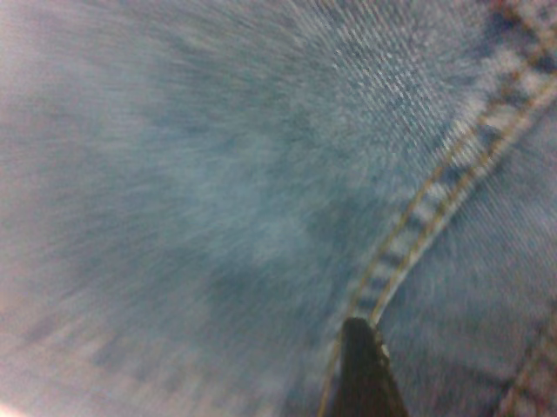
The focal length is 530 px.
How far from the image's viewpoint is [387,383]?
0.315 ft
